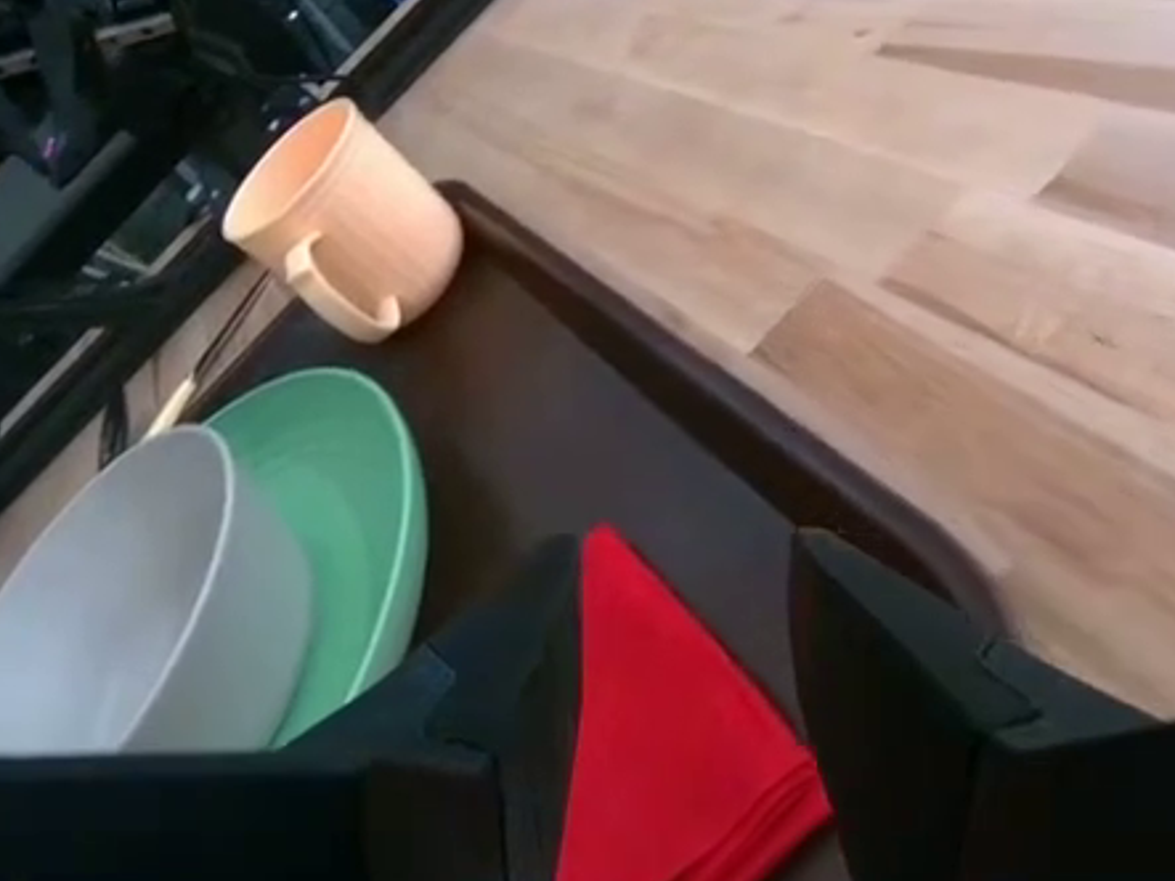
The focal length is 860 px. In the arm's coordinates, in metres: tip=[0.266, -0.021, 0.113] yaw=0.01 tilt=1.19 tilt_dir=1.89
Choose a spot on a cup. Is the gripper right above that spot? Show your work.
Cup: pixel (338, 216)
Where the gripper would land: (991, 811)
Offset right in the picture: about -0.183 m
Offset up in the picture: about 0.265 m
Picture right, in the arm's axes = (cos(yaw), sin(yaw)) = (cos(0.01), sin(0.01)) = (1.000, 0.010)
Picture up, in the arm's axes = (-sin(yaw), cos(yaw)) = (-0.010, 1.000)
Move = offset right * picture right + offset up * picture up = -0.183 * (1.000, 0.010) + 0.265 * (-0.010, 1.000) = (-0.186, 0.263) m
Goal = tip + move = (0.266, -0.021) + (-0.186, 0.263) = (0.080, 0.242) m
Distance to move = sqrt((-0.186)^2 + 0.263^2) = 0.322 m
Lined up (within 0.02 m)? 0.322 >= 0.02, so no
